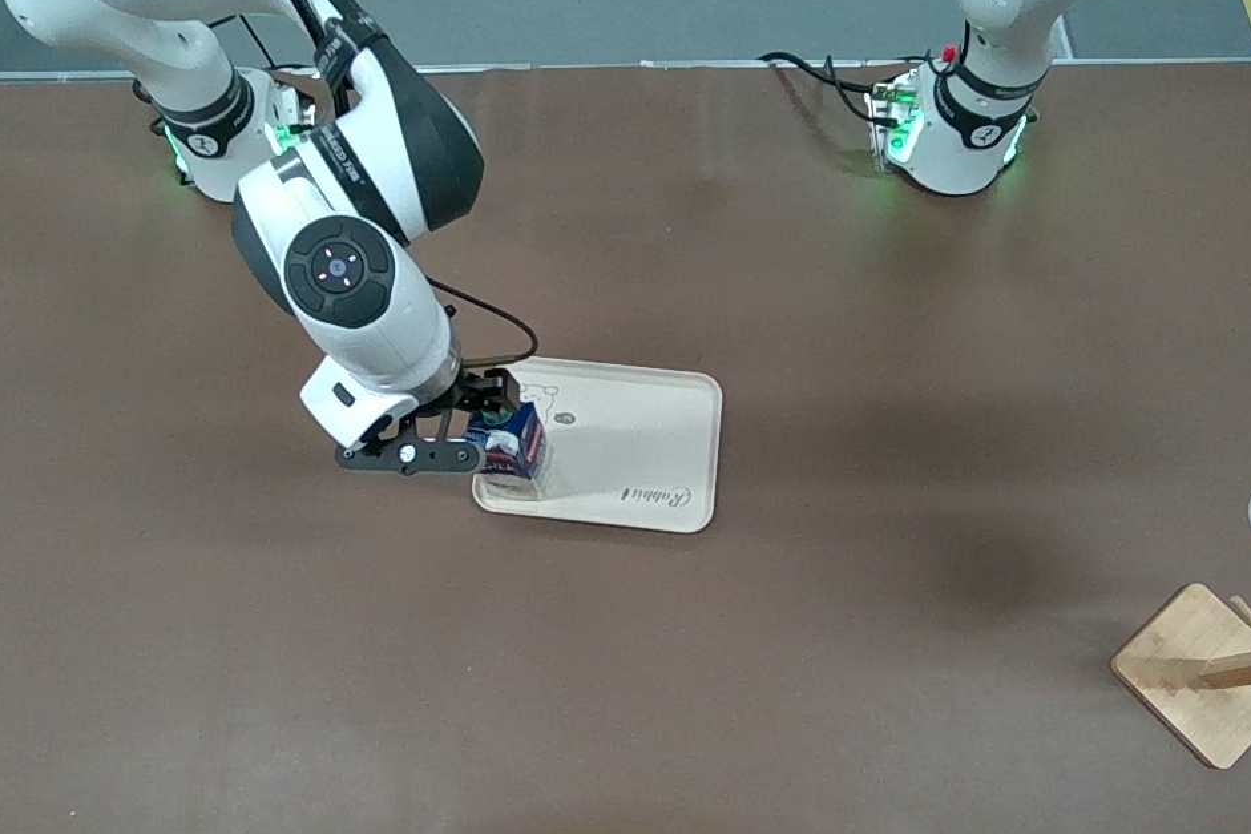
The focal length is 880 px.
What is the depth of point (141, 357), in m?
1.200
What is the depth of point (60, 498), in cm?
113.0
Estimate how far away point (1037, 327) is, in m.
1.186
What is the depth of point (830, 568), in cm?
107.3
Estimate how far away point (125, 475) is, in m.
1.145
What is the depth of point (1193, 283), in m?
1.210
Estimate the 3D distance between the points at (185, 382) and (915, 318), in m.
0.995
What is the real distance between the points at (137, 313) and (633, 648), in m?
0.827
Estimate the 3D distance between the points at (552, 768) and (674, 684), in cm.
17.0
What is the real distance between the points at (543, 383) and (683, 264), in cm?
27.0
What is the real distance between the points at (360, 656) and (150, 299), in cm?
60.1
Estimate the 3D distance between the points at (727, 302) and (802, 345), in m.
0.118
